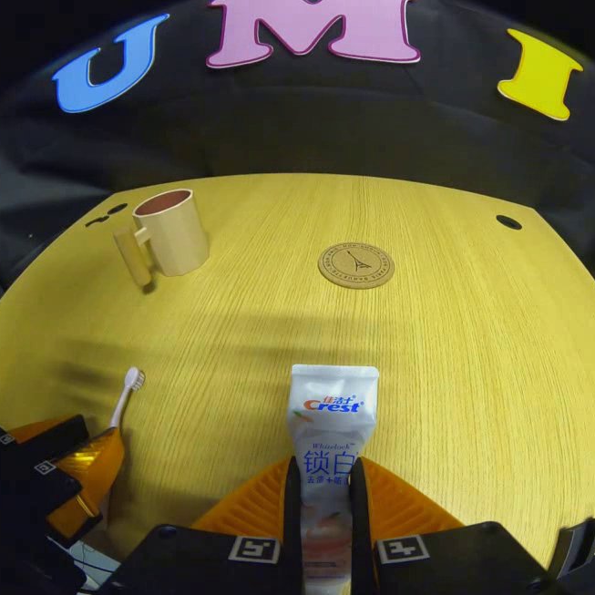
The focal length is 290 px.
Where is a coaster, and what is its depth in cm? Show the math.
Location: (355, 264)
Endpoints: (319, 265), (394, 265)
Apparent size = 394 - 319 = 75 px
Actual size: about 8.7 cm
Distance from the camera = focal length * actual size / apparent size = 290 * 8.7 / 75 = 33.6 cm
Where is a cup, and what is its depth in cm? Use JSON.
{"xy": [169, 230], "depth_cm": 27.7}
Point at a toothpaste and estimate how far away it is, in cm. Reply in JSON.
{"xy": [332, 412], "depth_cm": 12.5}
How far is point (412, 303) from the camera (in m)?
0.290
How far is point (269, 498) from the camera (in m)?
0.100
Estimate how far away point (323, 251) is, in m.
0.348
